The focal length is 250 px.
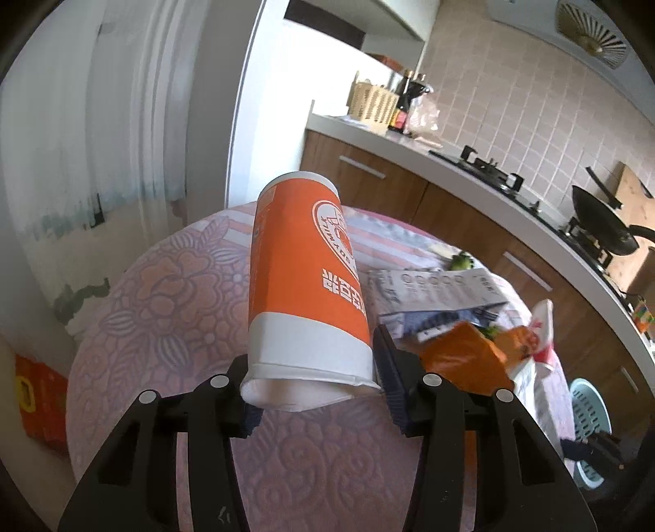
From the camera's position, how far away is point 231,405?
69 millimetres

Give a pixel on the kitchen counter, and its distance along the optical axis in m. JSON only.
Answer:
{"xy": [437, 165], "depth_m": 0.477}

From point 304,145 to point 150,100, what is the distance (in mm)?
546

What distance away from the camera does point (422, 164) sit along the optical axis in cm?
49.7

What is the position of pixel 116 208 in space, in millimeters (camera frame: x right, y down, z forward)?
(-744, -222, 631)

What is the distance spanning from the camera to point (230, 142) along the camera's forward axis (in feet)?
1.709

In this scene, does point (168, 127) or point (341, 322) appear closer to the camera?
point (341, 322)

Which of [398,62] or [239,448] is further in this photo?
[398,62]

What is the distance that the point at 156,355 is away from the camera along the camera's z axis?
0.473 feet

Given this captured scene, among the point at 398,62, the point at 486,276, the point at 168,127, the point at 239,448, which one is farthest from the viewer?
the point at 398,62

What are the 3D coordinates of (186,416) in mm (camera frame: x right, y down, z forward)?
(-45, 46, 60)

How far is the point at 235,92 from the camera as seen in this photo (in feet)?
1.458

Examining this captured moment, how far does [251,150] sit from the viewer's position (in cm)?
57.6

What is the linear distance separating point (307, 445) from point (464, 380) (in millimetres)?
118

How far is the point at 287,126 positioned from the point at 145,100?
49.0cm

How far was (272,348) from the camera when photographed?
0.217 ft

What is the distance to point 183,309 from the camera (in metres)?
0.179

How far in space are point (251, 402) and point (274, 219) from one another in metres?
0.071
